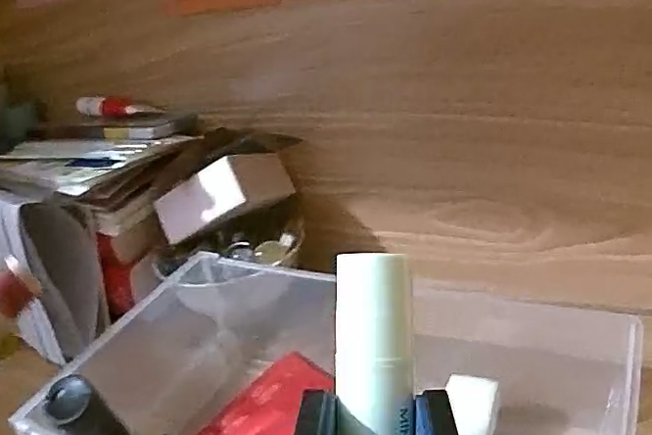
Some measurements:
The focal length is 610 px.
Suppose the white cap at (369, 280) and the red packet at (256, 426) were shifted, keeping their distances from the camera, so it looked straight through both. Which would be at the back, the white cap at (369, 280) or the red packet at (256, 426)? Answer: the red packet
If a tracker's offset is estimated x minus true x (rightward positive), and it put the estimate on the red packet at (256, 426) when the truth was the white cap at (369, 280), is the offset positive or negative? Answer: negative
An arrow in the image starts at the red packet at (256, 426) and ends at the white cap at (369, 280). Ignoring vertical movement, which way does it point, left or right? Answer: right
If this were one lens of a stereo pair, which would show the smaller disparity between left and right images: the white cap at (369, 280) or the red packet at (256, 426)? Answer: the red packet
